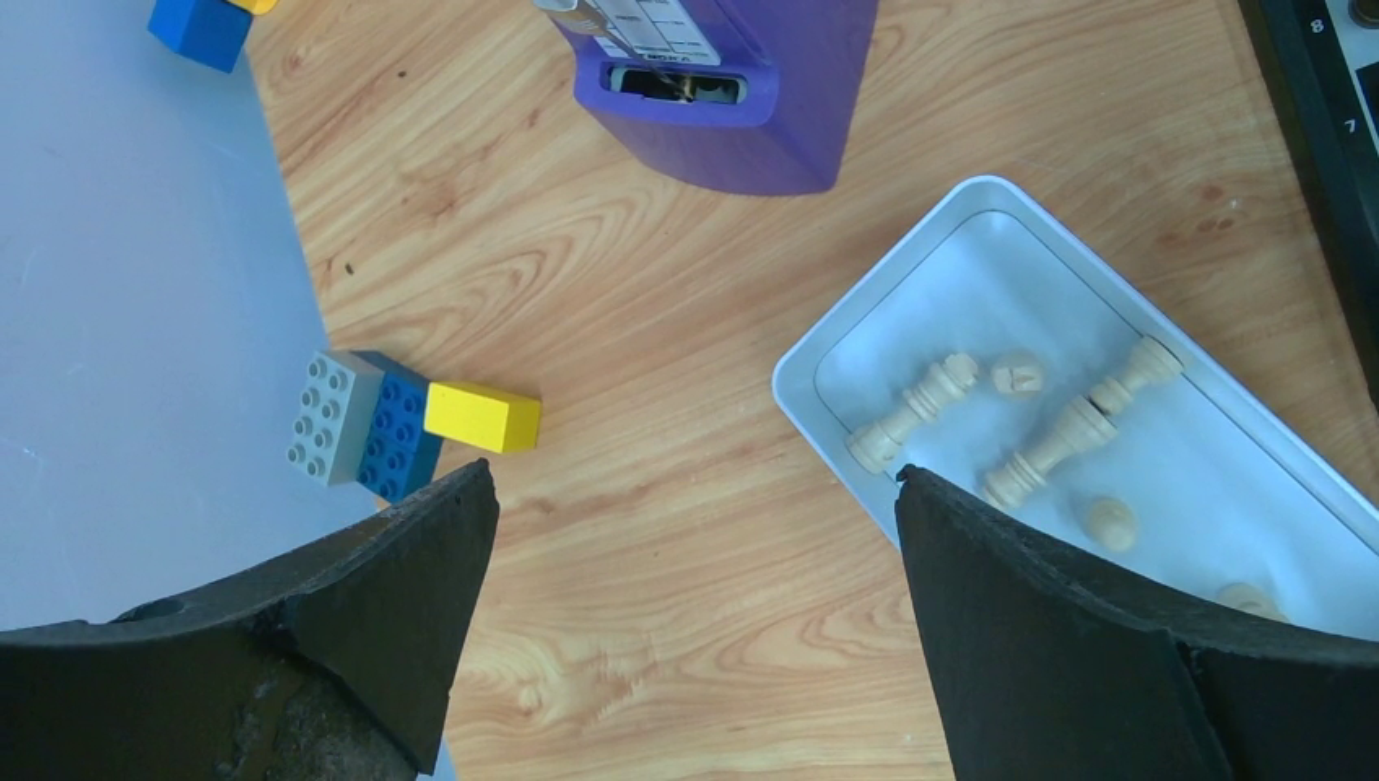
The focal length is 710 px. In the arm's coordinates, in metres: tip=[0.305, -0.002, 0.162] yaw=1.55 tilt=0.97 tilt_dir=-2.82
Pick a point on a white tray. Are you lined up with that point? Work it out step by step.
White tray: pixel (989, 285)
Spot straight below the gripper: (824, 448)
Error right in the image ≈ 0.049 m
Error up in the image ≈ 0.059 m
Image right, in the arm's axes = (cos(yaw), sin(yaw)) = (cos(1.55), sin(1.55)) = (0.021, 1.000)
Image up, in the arm's axes = (-sin(yaw), cos(yaw)) = (-1.000, 0.021)
Move = error right × image right + error up × image up = 0.049 × (0.021, 1.000) + 0.059 × (-1.000, 0.021) = (-0.058, 0.050) m
Goal = tip + move = (0.305, -0.002) + (-0.058, 0.050) = (0.247, 0.048) m
Length of the move = √((-0.058)² + 0.050²) = 0.077 m
Lined up (within 0.02 m)? 0.077 ≥ 0.02, so no
